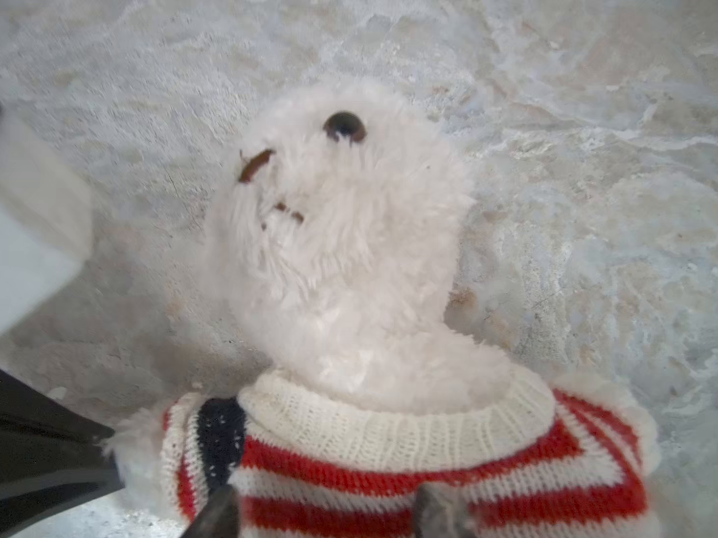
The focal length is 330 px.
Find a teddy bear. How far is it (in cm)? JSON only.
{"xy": [384, 406], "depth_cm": 11.2}
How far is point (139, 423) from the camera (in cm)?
13.2
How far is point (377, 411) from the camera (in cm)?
11.2
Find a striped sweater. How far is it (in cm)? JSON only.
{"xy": [548, 459], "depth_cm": 9.9}
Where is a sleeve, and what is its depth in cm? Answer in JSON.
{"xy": [629, 420], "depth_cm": 11.6}
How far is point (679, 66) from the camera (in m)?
0.260
